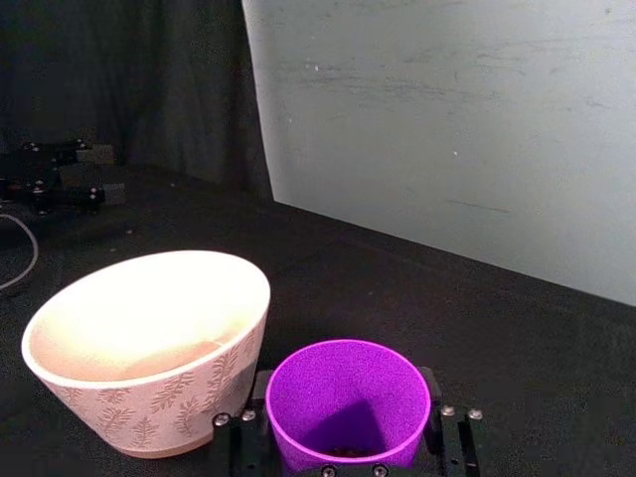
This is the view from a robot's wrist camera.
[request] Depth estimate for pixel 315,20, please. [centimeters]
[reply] ~78.3 cm
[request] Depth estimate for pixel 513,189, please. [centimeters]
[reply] ~65.4 cm
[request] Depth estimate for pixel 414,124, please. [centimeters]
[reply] ~72.6 cm
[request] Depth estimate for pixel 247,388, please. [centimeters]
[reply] ~23.4 cm
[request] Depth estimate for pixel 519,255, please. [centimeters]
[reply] ~68.8 cm
